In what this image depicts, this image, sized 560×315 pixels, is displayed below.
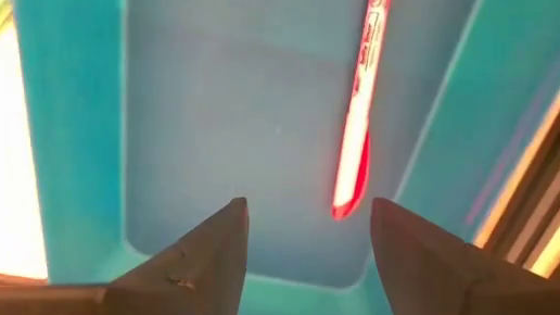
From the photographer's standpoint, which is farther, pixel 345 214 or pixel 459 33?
pixel 345 214

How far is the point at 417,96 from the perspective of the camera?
186 millimetres

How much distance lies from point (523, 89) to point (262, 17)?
0.462 ft

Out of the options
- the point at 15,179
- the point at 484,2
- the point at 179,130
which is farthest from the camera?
the point at 15,179

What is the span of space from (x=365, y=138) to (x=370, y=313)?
12.2 centimetres

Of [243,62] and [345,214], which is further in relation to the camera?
[345,214]

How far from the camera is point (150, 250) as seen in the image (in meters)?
0.24

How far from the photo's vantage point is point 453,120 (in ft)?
0.63

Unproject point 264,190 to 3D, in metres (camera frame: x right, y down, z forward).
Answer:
(-0.010, 0.020, 0.216)

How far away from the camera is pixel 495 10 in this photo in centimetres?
16.6

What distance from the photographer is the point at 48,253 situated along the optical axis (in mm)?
159

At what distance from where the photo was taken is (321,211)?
0.729 feet

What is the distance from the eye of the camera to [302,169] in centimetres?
20.9

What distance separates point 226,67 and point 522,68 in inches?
5.98

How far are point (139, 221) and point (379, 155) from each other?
15.8cm

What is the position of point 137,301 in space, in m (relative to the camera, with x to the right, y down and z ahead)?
(-0.015, 0.015, 0.036)

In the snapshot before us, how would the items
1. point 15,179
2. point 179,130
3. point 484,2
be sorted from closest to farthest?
point 484,2 < point 179,130 < point 15,179

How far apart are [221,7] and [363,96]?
0.08 m

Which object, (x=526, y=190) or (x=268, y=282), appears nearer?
(x=526, y=190)

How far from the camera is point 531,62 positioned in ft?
0.58

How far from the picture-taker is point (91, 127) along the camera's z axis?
171 mm

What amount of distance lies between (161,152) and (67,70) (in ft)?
0.24

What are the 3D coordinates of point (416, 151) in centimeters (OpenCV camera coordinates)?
(7.8, -0.3, 20.1)
